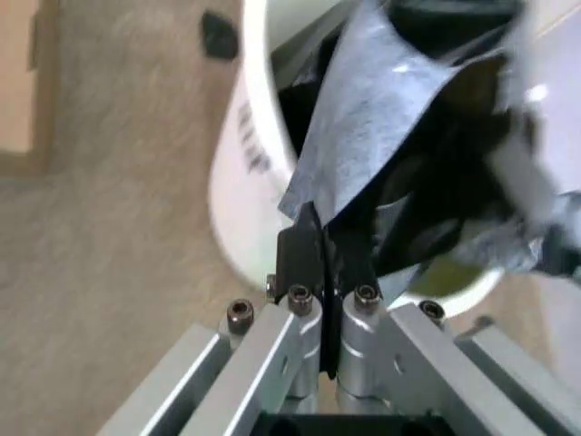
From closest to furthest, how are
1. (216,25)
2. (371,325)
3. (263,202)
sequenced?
(371,325), (263,202), (216,25)

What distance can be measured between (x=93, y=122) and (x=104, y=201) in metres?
0.076

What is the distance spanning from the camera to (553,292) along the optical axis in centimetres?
65.2

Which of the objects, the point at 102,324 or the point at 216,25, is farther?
the point at 216,25

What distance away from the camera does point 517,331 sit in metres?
0.643

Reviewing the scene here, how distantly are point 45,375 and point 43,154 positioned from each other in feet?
0.566

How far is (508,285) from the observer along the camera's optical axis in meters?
0.667

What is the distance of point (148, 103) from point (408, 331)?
0.406 meters

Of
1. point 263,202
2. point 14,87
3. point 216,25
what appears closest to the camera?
point 263,202

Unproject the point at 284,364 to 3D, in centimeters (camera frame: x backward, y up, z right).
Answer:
(-7.8, -2.9, -0.2)

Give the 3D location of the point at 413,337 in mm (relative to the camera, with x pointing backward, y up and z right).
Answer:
(-73, -22, 30)

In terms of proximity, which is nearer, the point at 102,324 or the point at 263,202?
the point at 263,202

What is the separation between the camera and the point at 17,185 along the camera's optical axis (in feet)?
1.024

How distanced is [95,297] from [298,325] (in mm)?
334

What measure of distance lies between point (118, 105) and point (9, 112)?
113 millimetres

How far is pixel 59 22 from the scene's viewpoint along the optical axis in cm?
35.7

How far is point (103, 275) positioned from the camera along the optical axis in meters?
0.335

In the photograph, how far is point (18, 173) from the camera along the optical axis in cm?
30.7

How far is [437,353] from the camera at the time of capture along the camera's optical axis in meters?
0.068

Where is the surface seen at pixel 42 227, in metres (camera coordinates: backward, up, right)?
(-0.316, -0.007, -0.272)

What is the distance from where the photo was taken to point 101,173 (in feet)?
1.148

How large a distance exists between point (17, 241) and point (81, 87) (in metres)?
0.150

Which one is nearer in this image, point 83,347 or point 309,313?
point 309,313
